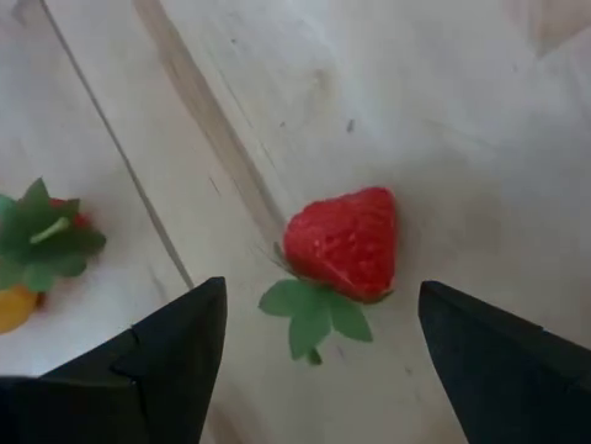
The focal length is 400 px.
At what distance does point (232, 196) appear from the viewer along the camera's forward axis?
140 mm

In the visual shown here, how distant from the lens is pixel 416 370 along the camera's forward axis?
4.84 inches

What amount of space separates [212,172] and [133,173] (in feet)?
0.112

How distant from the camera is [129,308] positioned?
155mm

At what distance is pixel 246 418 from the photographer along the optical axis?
0.463 feet

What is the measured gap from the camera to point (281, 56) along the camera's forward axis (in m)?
0.133

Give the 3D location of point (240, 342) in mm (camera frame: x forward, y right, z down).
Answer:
(141, -20, 43)

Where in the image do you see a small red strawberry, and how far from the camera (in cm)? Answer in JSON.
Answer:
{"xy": [345, 241], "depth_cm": 10.3}

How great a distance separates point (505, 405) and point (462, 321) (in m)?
0.018

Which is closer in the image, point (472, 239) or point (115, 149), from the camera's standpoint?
point (472, 239)

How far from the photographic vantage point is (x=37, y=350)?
0.171 m

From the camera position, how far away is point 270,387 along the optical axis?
0.138 meters

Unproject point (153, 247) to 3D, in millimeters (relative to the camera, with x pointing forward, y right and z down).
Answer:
(151, -54, 10)

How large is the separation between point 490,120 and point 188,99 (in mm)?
100

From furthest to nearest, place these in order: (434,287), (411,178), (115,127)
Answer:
(115,127) > (411,178) > (434,287)

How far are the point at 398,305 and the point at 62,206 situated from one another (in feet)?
0.413

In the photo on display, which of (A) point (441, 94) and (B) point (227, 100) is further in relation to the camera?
(B) point (227, 100)

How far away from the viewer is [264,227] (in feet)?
0.448
